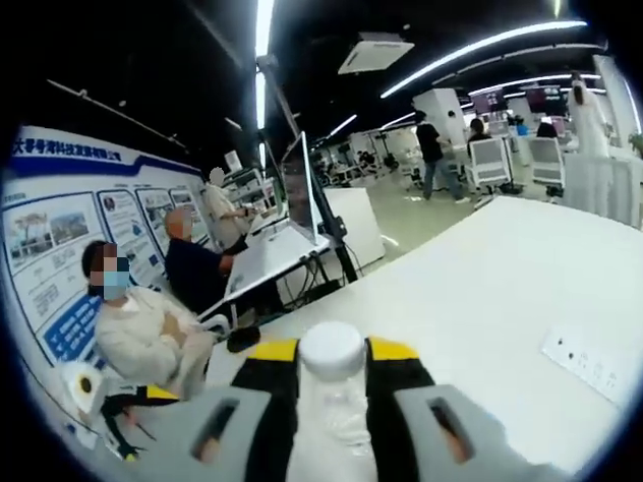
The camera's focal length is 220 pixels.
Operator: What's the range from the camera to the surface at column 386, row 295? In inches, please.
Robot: It's roughly 18.1 in from the lens.
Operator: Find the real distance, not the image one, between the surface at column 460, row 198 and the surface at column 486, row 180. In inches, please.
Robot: ~39.6 in
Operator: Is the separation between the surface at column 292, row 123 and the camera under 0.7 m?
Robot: yep
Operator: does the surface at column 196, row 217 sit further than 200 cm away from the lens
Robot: yep
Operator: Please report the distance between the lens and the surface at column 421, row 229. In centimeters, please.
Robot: The surface at column 421, row 229 sits about 247.6 cm away.
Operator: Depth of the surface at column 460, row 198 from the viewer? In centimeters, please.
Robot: Approximately 289.1 cm.
